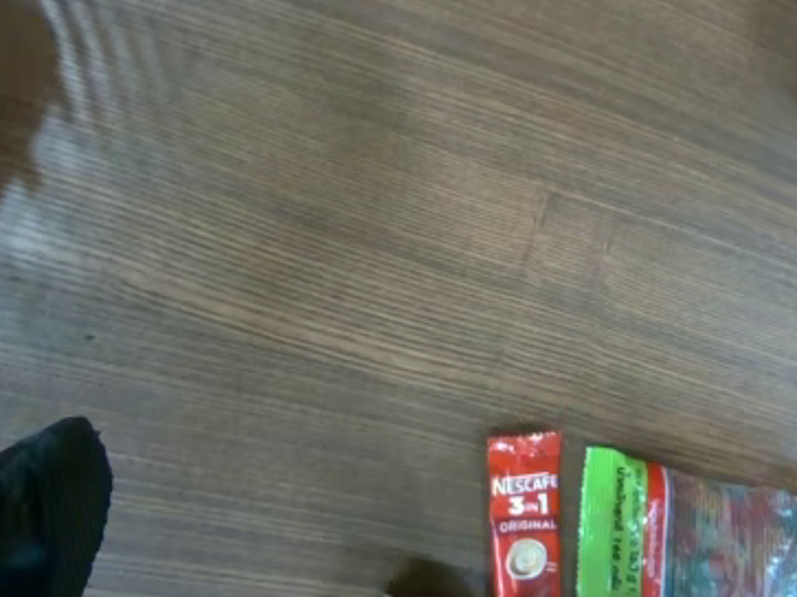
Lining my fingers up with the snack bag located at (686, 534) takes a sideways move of 11 centimeters to the right.
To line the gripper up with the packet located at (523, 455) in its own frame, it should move 3 centimeters to the right and 17 centimeters down.
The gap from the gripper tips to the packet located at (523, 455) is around 23 centimeters.
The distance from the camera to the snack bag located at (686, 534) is 34 centimeters.
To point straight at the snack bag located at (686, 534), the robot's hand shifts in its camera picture down.
